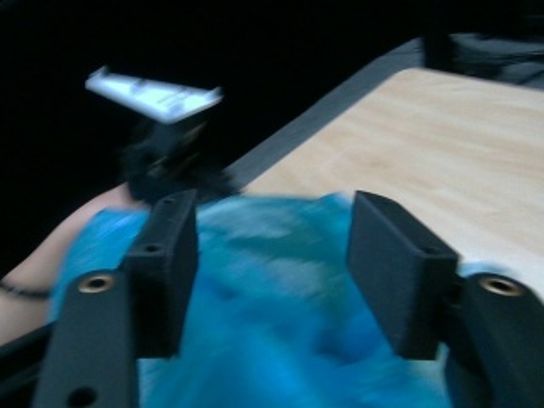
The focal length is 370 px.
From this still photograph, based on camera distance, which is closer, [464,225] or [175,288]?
[175,288]

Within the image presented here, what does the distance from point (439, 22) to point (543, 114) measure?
1179 millimetres

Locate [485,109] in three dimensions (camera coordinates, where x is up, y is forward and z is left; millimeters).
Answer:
(125, 514, -280)

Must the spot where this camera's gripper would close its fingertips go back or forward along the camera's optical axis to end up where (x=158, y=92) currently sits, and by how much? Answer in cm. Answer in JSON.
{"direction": "forward", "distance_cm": 15.9}

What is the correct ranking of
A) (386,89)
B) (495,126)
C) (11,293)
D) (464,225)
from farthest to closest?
(386,89)
(495,126)
(464,225)
(11,293)

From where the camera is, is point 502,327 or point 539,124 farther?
point 539,124

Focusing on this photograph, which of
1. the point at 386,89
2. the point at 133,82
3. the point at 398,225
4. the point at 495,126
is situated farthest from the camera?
the point at 386,89

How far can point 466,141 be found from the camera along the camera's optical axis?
0.488 meters

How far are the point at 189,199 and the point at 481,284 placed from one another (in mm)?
72

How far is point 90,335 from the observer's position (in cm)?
5.3

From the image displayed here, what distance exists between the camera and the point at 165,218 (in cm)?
8.8

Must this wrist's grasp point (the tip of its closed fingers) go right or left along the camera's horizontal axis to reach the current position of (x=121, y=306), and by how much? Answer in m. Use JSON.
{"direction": "left", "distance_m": 0.023}

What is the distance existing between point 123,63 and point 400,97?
785 millimetres

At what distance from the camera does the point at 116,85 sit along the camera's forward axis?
26.0 centimetres

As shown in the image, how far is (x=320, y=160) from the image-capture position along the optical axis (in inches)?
22.73

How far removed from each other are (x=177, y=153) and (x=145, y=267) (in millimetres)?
239

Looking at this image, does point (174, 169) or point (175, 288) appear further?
point (174, 169)

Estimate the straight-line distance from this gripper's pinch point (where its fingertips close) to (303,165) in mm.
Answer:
481

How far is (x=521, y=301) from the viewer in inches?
2.63

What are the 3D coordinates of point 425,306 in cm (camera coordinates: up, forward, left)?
(-2.1, 7.7, -3.1)

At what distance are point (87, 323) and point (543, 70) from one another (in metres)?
1.750

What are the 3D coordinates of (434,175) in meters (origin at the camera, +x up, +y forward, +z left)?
(0.034, 0.469, -0.196)

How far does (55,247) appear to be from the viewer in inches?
13.35

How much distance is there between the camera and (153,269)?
7.0 centimetres

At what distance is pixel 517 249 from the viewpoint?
0.368 metres

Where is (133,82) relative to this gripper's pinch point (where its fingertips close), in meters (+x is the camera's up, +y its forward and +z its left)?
(0.098, 0.155, 0.102)
